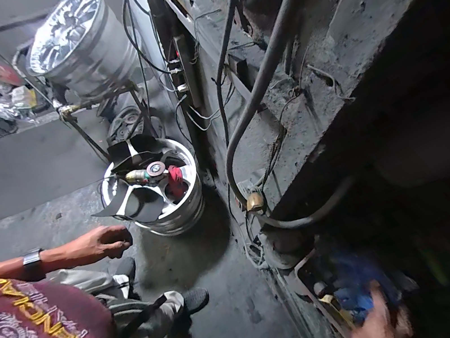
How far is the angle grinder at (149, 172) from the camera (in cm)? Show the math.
Edge pixels: (127, 181), (165, 165)
Physical size ≈ 21.7 cm
Apparent size = √((165 - 127)² + (181 - 165)²) = 41 px
Focal length ≈ 190 px
Depth = focal length · physical size / apparent size = 190 · 21.7 / 41 = 100.6 cm
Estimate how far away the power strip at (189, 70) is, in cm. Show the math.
Edge pixels: (178, 36), (199, 107)
Physical size ≈ 29.8 cm
Apparent size = √((199 - 178)² + (107 - 36)²) = 74 px
Depth = focal length · physical size / apparent size = 190 · 29.8 / 74 = 76.5 cm
